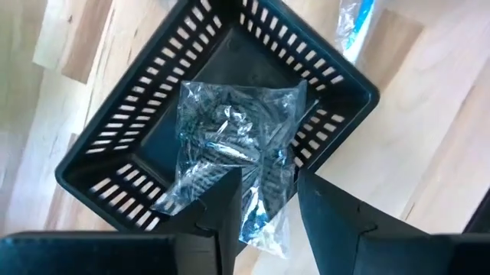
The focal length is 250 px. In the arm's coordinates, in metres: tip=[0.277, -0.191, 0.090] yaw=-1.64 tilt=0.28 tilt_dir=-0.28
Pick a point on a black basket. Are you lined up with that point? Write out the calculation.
Black basket: at (233, 42)
Going straight down, the gripper lands at: (260, 168)
Gap right in the image ≈ -0.015 m
Gap up in the image ≈ 0.082 m
Image right, in the arm's axes = (cos(yaw), sin(yaw)) = (cos(-1.64), sin(-1.64)) = (-0.069, -0.998)
Image up, in the arm's axes = (-sin(yaw), cos(yaw)) = (0.998, -0.069)
Move = gap right × image right + gap up × image up = -0.015 × (-0.069, -0.998) + 0.082 × (0.998, -0.069) = (0.083, 0.009) m
New position = tip + move = (0.277, -0.191) + (0.083, 0.009) = (0.360, -0.182) m
Distance to move = √(0.083² + 0.009²) = 0.083 m
Lined up (within 0.02 m)? 0.083 ≥ 0.02, so no
